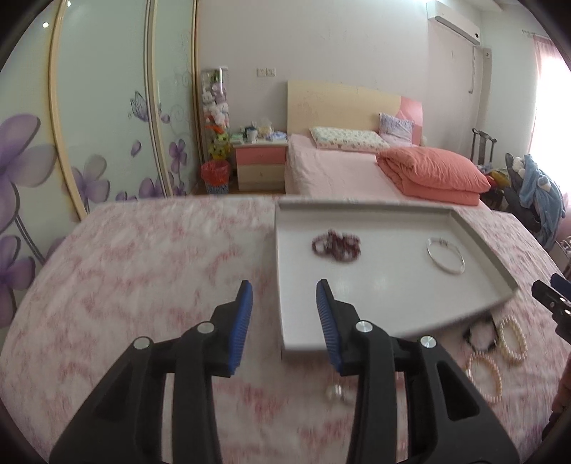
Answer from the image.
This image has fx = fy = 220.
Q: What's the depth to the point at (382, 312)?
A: 19.9 centimetres
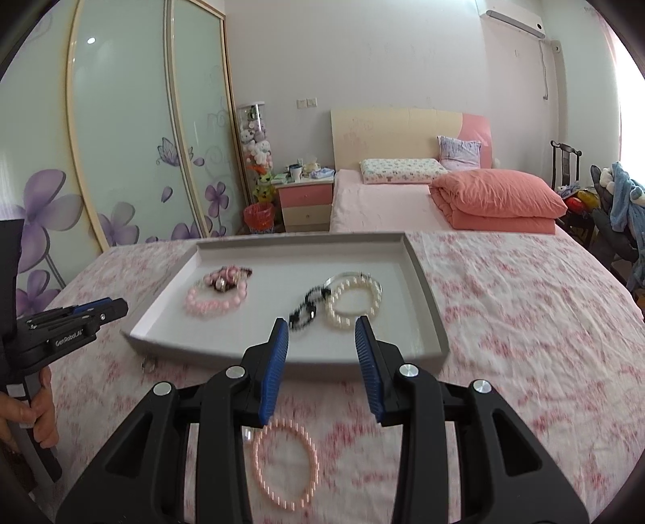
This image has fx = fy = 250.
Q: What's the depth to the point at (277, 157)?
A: 214.6 centimetres
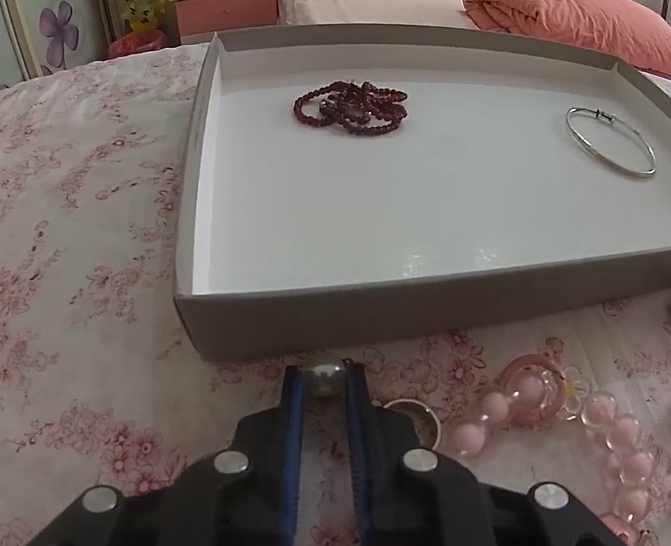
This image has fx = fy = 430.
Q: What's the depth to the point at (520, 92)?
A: 26.2 centimetres
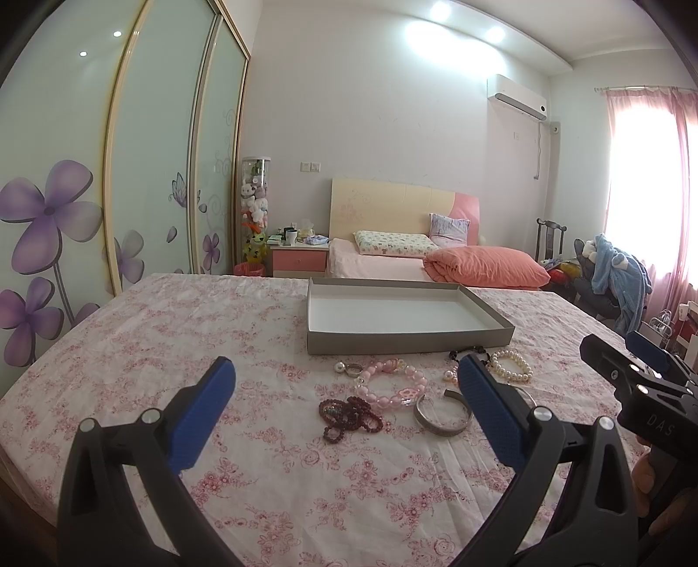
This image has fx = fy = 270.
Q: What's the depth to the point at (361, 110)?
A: 208.6 centimetres
